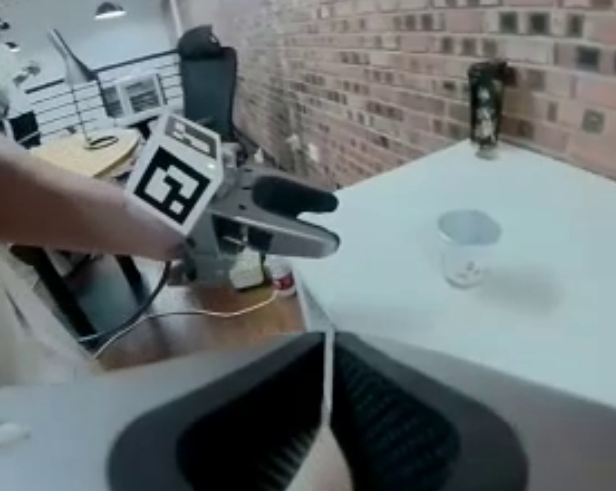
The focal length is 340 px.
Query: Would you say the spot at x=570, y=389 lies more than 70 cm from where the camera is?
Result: no
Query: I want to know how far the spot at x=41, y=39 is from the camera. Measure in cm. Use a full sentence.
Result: From the viewpoint of this photo, the spot at x=41, y=39 is 349.4 cm away.
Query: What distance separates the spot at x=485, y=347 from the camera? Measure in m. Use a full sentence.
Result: The spot at x=485, y=347 lies at roughly 0.345 m from the camera.
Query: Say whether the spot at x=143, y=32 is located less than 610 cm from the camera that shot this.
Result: yes
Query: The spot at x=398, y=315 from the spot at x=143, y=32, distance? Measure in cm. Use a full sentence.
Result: The straight-line distance between the spot at x=398, y=315 and the spot at x=143, y=32 is 543.9 cm.
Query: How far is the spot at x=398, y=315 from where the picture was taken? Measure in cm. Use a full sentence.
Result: The spot at x=398, y=315 appears at a camera distance of 40.4 cm.
